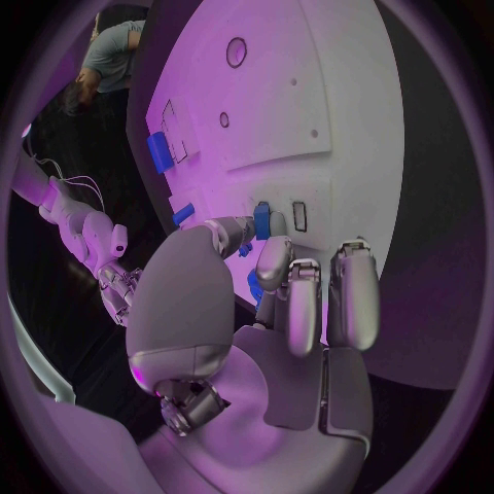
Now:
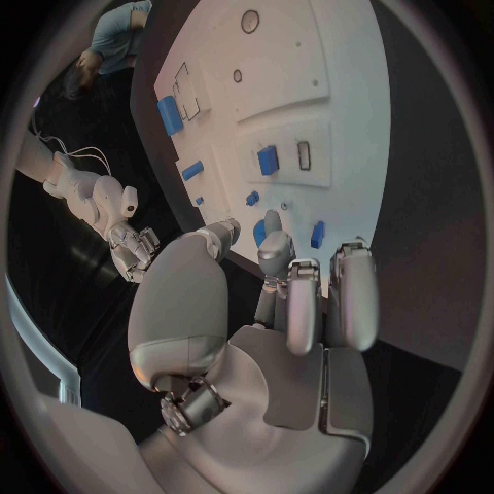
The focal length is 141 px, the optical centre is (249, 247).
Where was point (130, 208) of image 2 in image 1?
[119, 248]
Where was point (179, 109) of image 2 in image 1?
[169, 147]
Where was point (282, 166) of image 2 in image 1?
[276, 224]
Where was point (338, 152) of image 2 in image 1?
[338, 214]
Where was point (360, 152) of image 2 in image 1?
[363, 215]
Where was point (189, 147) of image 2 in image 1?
[180, 187]
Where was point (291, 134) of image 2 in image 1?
[286, 192]
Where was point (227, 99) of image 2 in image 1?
[216, 144]
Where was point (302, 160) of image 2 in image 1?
[297, 220]
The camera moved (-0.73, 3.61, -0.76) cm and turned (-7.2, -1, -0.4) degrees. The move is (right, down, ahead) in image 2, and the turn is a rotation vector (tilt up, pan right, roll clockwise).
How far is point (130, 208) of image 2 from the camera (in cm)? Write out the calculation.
Match in image 1: (119, 248)
Lens distortion: too large to triangulate
Estimated depth ~ 23.5 cm
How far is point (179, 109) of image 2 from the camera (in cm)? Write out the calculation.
Match in image 1: (169, 147)
Lens distortion: too large to triangulate
Estimated depth ~ 18.2 cm
